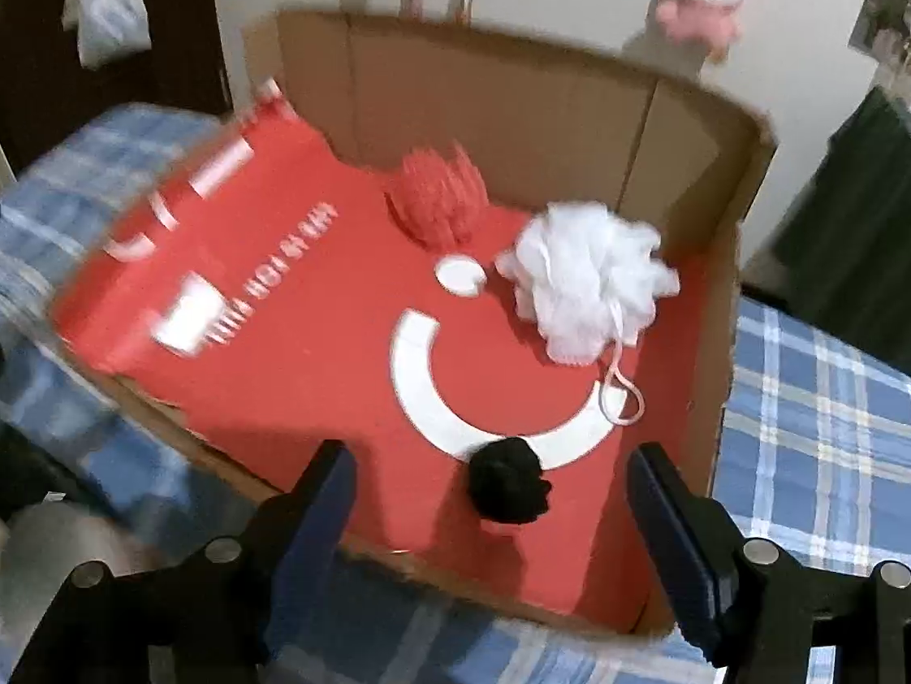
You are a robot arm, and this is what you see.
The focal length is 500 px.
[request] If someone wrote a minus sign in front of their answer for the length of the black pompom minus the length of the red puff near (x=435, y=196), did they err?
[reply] no
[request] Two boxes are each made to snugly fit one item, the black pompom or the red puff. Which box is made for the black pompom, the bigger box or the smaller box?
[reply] the smaller box
